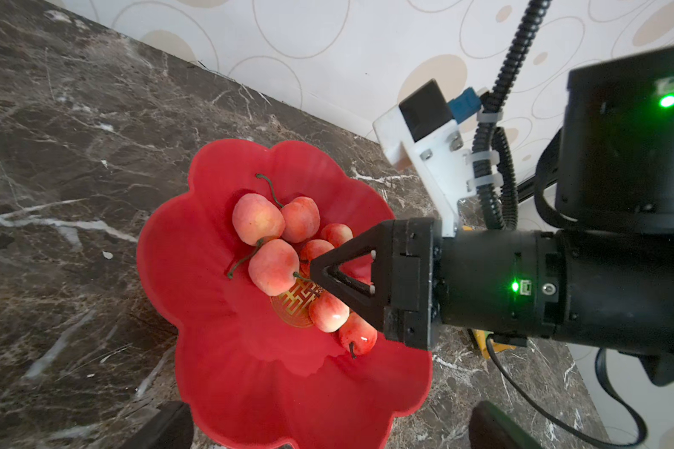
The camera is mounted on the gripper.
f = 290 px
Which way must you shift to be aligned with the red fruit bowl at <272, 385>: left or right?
left
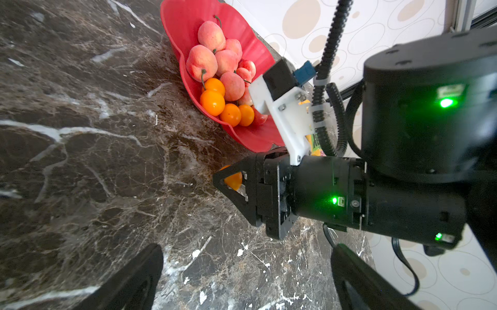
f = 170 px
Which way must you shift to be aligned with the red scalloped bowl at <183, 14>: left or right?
left
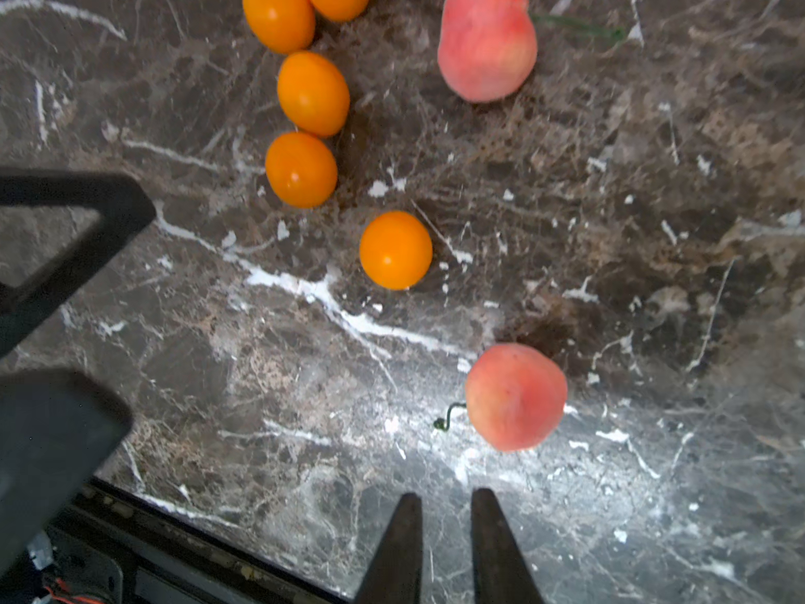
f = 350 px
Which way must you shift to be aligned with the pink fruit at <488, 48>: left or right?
right
